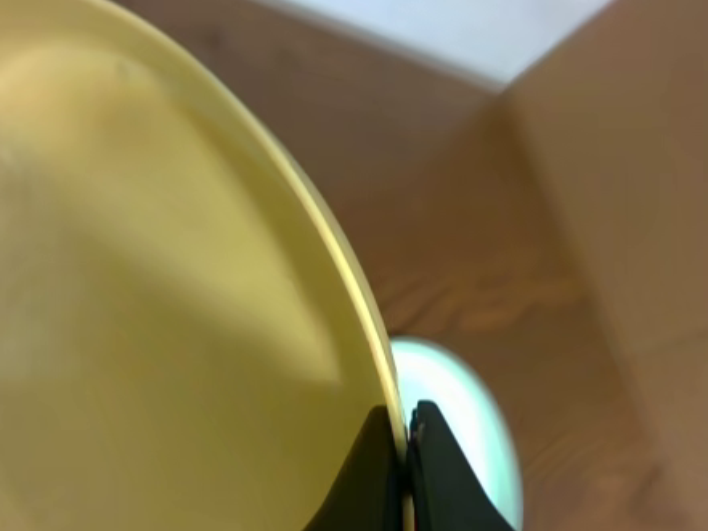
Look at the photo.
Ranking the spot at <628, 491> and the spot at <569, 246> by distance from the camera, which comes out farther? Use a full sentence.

In terms of distance to the camera, between the spot at <628, 491> and the spot at <569, 246> the larger belongs to the spot at <569, 246>.

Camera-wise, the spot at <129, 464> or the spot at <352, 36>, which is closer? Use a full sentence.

In the comparison between the spot at <129, 464> and the spot at <352, 36>, the closer to the camera is the spot at <129, 464>.

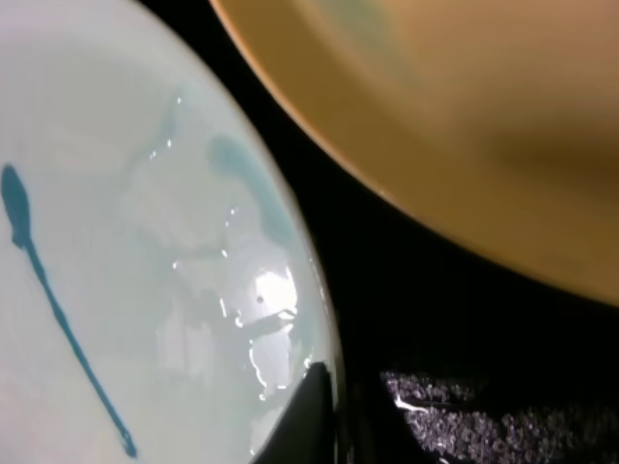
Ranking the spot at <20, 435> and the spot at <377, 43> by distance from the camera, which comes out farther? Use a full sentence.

In terms of distance to the camera, between the spot at <20, 435> and the spot at <377, 43> the larger belongs to the spot at <20, 435>.

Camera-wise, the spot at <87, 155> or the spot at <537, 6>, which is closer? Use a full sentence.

In the comparison between the spot at <87, 155> and the spot at <537, 6>, the closer to the camera is the spot at <537, 6>.

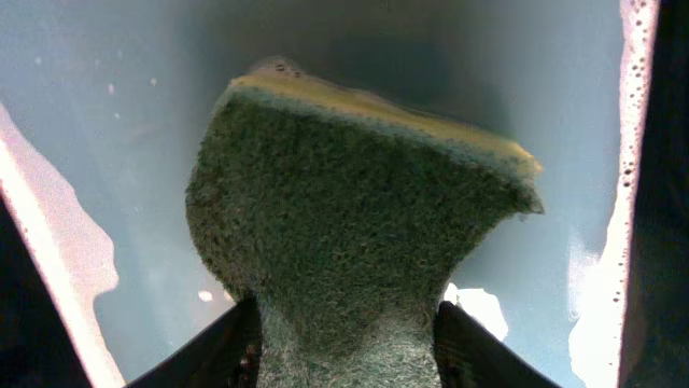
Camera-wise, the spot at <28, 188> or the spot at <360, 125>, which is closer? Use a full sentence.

In the comparison between the spot at <28, 188> and the spot at <360, 125>, the closer to the camera is the spot at <360, 125>.

